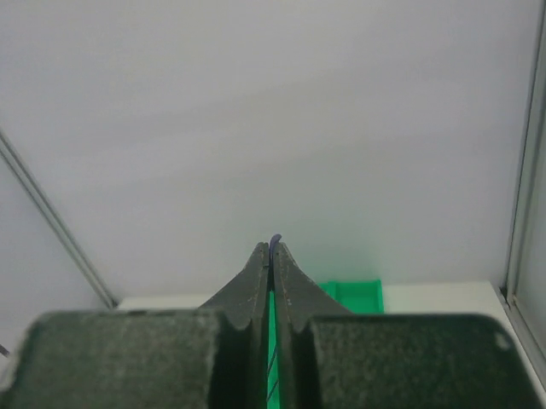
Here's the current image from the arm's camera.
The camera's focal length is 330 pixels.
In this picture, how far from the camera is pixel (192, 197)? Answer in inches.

~33.7 inches.

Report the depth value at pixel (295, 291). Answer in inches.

~3.5 inches.

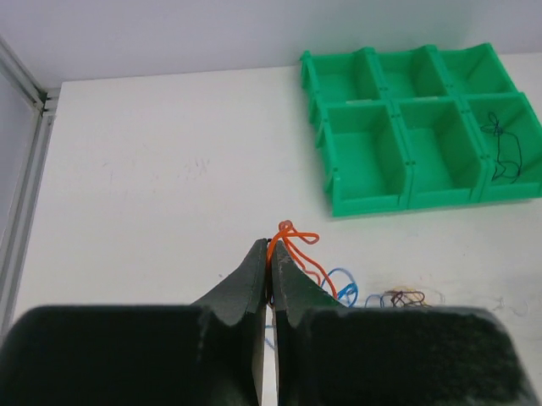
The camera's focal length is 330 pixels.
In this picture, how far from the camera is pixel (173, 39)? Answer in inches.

~23.8 inches.

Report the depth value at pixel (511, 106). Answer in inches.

~22.8 inches.

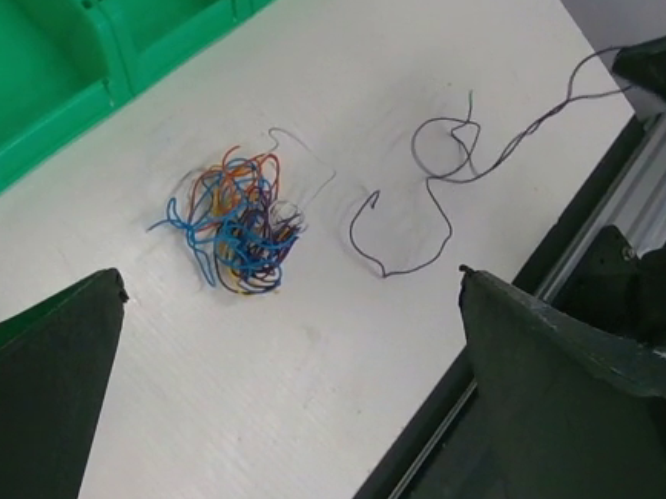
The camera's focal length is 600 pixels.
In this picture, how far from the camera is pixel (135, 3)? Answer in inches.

~17.2 inches.

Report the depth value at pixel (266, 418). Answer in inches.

~17.8 inches.

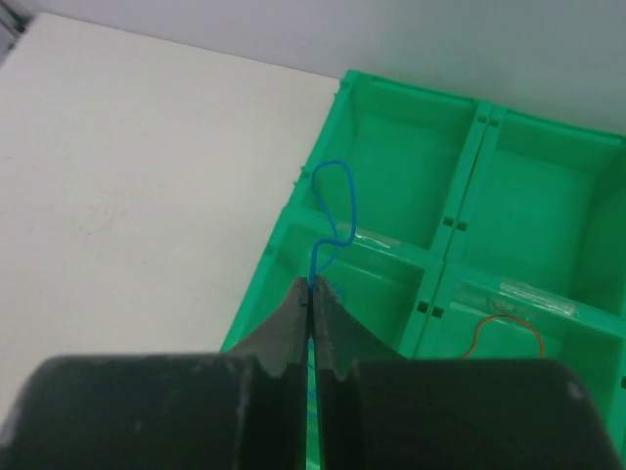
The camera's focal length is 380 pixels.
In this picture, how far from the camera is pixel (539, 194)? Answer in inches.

~13.5 inches.

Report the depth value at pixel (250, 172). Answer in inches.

~15.5 inches.

